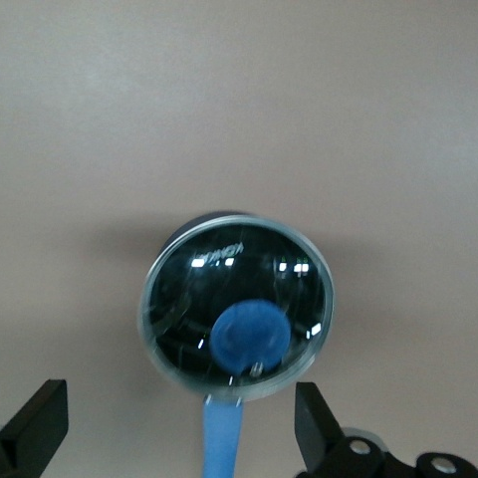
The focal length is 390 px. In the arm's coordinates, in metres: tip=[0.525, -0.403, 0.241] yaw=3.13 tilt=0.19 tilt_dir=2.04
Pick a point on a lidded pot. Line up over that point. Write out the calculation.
Lidded pot: at (183, 299)
Spot straight below the gripper: (176, 266)
Error right in the image ~ 0.004 m
Error up in the image ~ -0.030 m
Image right, in the arm's axes = (cos(yaw), sin(yaw)) = (cos(3.13), sin(3.13)) = (-1.000, 0.012)
Image up, in the arm's axes = (-sin(yaw), cos(yaw)) = (-0.012, -1.000)
Move = error right * image right + error up * image up = 0.004 * (-1.000, 0.012) + (-0.030) * (-0.012, -1.000) = (-0.004, 0.030) m
Goal = tip + move = (0.525, -0.403) + (-0.004, 0.030) = (0.521, -0.373) m
Length of the move = sqrt((-0.004)**2 + 0.030**2) = 0.030 m
Lined up before the move (within 0.02 m)? 0.030 >= 0.02, so no
